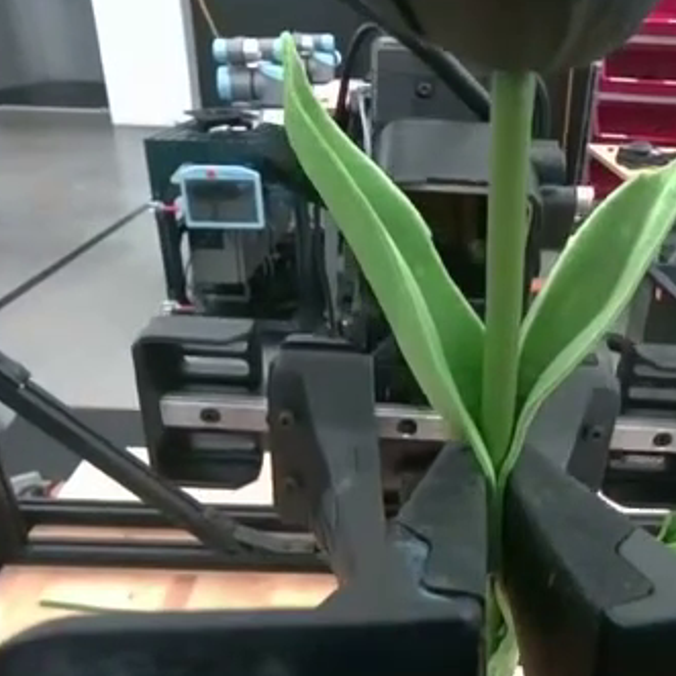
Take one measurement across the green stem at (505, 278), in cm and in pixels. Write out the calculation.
Physical size ≈ 5.4 cm
Edge pixels: (497, 462), (514, 74)
Size in pixels = √((514 - 497)² + (462 - 74)²) = 388 px
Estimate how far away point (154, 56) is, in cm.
466.5
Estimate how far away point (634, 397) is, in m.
0.205
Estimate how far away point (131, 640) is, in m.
0.034
